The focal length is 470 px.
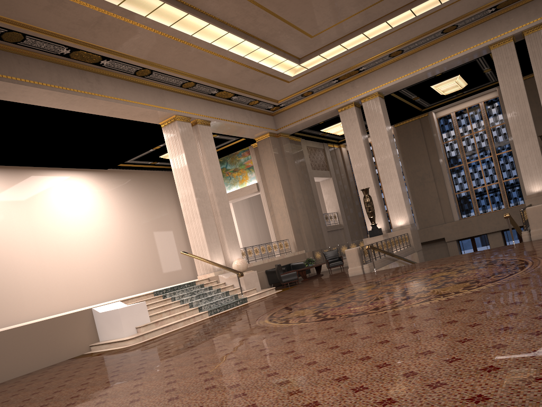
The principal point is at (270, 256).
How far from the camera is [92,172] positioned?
1898 cm

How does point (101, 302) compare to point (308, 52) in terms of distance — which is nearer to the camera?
point (308, 52)

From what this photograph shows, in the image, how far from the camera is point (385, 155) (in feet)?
59.9

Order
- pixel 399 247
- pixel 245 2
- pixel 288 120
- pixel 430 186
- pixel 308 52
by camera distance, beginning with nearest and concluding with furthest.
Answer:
pixel 245 2, pixel 308 52, pixel 399 247, pixel 288 120, pixel 430 186

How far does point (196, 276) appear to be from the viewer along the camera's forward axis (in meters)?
22.8

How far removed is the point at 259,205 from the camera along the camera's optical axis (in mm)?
28724

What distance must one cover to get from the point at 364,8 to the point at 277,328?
34.7ft

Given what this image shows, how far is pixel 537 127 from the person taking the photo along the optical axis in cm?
2116

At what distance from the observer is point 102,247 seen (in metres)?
18.6

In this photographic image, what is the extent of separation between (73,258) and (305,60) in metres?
11.0

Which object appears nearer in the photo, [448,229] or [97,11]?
[97,11]

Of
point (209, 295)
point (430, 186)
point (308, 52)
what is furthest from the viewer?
point (430, 186)

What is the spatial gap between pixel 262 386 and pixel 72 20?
9.97m

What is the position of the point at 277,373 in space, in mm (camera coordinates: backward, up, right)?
(-4506, -1127, 64)

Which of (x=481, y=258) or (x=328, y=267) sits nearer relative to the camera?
(x=481, y=258)

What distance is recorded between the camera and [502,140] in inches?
887

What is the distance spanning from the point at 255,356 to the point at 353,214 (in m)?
21.2

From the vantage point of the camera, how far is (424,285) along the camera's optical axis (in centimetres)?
821

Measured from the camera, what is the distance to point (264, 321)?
855cm

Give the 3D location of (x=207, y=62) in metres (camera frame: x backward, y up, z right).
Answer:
(-14.15, 5.89, -1.93)

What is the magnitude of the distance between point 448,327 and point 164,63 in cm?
1190

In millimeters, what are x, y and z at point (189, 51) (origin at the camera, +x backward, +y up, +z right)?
(-13182, 5800, -2312)

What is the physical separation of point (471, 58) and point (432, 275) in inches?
446
